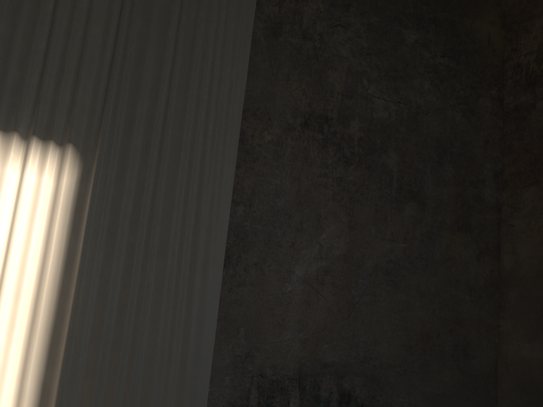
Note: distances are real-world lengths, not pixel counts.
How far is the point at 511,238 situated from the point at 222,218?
13.6 ft

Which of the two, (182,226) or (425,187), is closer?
(182,226)

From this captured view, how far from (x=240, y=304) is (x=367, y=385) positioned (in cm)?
191

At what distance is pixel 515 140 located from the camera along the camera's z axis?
30.3ft

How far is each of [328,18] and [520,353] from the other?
17.2 feet

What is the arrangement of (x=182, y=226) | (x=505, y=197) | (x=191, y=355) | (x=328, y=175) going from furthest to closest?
(x=505, y=197) > (x=328, y=175) > (x=182, y=226) > (x=191, y=355)

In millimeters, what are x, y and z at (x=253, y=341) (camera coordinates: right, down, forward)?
(-215, 1640, 7248)

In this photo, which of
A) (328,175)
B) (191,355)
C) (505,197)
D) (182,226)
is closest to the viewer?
(191,355)

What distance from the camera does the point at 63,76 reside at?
7426mm

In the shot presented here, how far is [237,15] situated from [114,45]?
1672 mm

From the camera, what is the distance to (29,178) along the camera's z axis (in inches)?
273

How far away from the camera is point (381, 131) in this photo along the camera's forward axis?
8781 mm

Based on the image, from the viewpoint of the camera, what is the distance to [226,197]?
760 cm

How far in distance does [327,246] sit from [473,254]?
2.19 m

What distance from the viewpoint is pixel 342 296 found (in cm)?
779

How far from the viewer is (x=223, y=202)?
24.8ft

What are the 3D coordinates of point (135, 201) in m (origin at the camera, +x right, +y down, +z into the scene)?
(-1.56, -0.02, 7.23)

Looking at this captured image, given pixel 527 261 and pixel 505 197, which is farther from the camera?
pixel 505 197

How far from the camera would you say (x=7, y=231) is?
6721 mm

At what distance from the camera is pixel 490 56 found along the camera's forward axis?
9829mm

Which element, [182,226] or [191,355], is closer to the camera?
[191,355]

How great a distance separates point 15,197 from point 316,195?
3.63 metres

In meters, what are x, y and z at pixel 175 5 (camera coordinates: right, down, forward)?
(-1.19, -2.42, 8.19)
